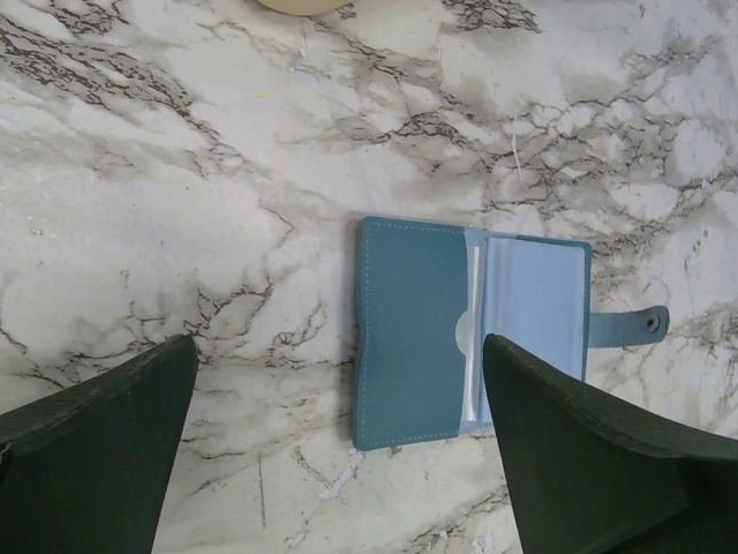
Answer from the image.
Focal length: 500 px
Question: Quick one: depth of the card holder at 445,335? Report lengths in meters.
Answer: 0.24 meters

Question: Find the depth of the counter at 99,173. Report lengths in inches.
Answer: 7 inches

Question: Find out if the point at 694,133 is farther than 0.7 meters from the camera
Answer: nope

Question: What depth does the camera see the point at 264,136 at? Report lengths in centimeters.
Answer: 21 centimeters

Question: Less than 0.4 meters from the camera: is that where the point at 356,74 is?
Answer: yep

